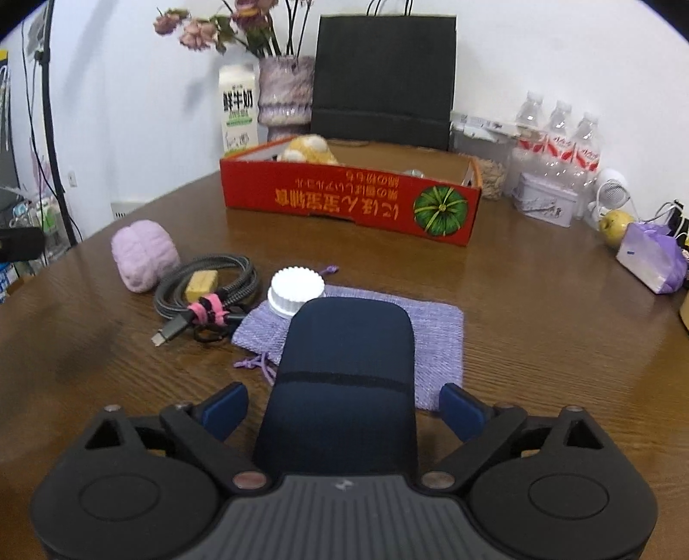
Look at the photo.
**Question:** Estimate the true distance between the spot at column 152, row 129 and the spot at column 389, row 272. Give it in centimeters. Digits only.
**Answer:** 95.1

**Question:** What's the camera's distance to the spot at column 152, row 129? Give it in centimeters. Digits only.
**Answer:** 74.0

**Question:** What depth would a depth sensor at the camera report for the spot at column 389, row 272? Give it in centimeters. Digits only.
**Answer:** 28.3

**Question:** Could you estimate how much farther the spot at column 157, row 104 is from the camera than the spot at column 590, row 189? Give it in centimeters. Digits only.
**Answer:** 23.6

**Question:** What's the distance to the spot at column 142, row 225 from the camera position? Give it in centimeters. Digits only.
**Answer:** 23.8

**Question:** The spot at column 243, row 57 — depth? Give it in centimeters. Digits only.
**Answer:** 55.5

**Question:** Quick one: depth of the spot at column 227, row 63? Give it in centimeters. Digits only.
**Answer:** 57.3

